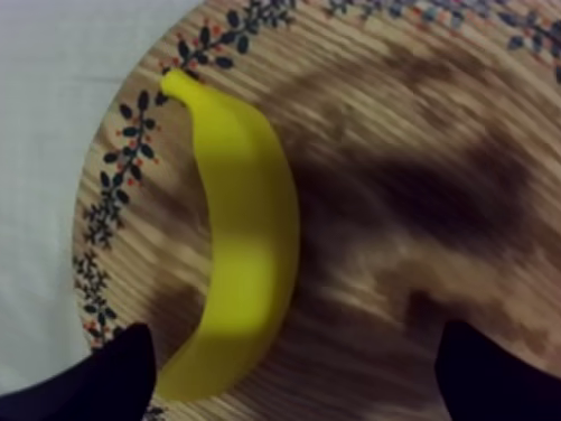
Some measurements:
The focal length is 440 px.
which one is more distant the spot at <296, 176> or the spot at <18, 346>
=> the spot at <18, 346>
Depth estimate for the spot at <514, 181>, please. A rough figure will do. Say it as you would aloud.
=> seventeen centimetres
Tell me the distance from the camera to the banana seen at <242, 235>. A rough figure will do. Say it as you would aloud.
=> seventeen centimetres
